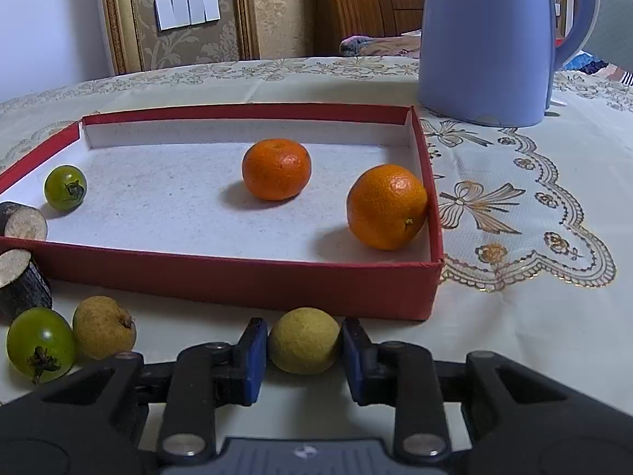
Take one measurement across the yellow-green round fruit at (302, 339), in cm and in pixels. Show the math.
Actual size: about 2.4 cm
Opposite edges: (299, 374), (306, 307)
Apparent size = sqrt((306 - 299)^2 + (374 - 307)^2) = 67 px
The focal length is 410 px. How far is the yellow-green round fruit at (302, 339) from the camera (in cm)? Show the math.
Distance = focal length * actual size / apparent size = 410 * 2.4 / 67 = 14.7 cm
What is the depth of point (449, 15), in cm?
34.6
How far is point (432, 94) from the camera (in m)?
0.399
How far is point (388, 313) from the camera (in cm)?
17.4
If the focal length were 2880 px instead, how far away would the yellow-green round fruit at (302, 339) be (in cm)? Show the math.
Distance = focal length * actual size / apparent size = 2880 * 2.4 / 67 = 103.2 cm
